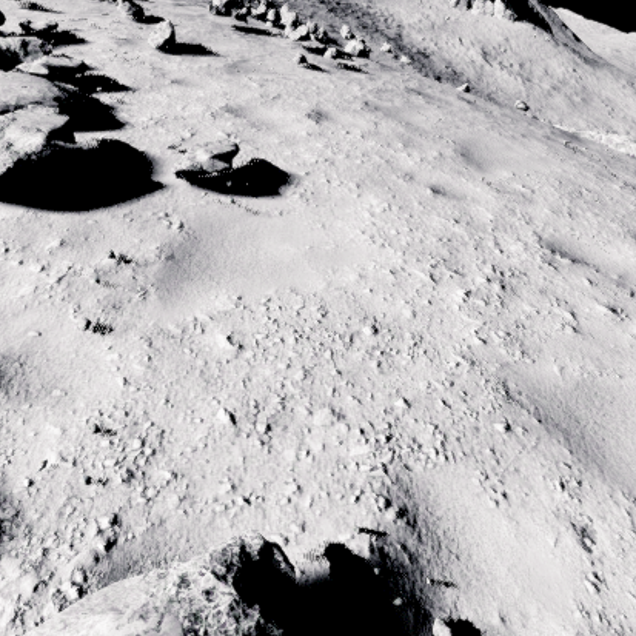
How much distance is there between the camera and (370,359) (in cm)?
284

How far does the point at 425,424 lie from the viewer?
2467mm

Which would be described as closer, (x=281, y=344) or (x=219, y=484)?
(x=219, y=484)

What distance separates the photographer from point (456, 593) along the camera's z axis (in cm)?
177

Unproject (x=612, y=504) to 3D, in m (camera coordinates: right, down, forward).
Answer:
(1.37, 0.87, 2.18)

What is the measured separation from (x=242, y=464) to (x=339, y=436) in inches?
19.1

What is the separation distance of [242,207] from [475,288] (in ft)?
6.61

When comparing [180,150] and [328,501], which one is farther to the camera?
[180,150]

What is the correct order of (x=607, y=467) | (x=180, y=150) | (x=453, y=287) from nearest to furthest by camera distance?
(x=607, y=467)
(x=453, y=287)
(x=180, y=150)

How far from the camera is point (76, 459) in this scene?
210cm

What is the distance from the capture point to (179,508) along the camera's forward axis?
195 cm

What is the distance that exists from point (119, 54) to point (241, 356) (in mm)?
7141

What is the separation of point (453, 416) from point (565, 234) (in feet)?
9.55

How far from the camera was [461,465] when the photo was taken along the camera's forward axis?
2273mm

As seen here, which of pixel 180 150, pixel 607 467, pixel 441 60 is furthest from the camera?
pixel 441 60

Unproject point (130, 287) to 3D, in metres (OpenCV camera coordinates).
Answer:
(-1.17, -0.18, 3.15)

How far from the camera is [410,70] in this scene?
44.2m

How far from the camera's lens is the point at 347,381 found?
8.75 ft

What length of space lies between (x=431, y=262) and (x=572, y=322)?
1.10m

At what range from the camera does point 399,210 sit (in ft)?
15.1

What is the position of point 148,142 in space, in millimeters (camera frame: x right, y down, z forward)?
(-1694, -1740, 5184)

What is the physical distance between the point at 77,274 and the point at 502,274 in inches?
119

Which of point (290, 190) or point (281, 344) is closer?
point (281, 344)
